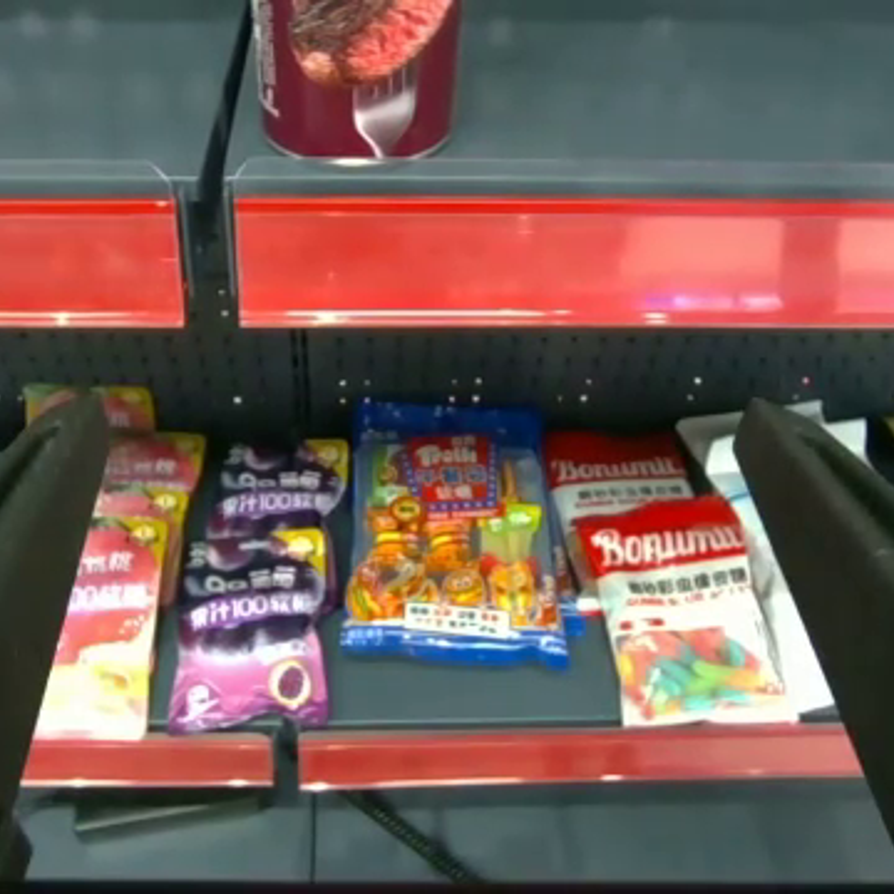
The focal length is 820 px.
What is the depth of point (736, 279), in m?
0.26
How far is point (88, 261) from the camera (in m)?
0.26
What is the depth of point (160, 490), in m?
0.67
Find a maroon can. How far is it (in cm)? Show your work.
Position in the image: (353, 53)
Edges: (259, 79), (453, 79)
Span in pixels = 453 - 259 = 194 px
Physical span: about 6.1 cm
Distance from the camera = focal length * physical span / span in pixels = 820 * 6.1 / 194 = 25.8 cm
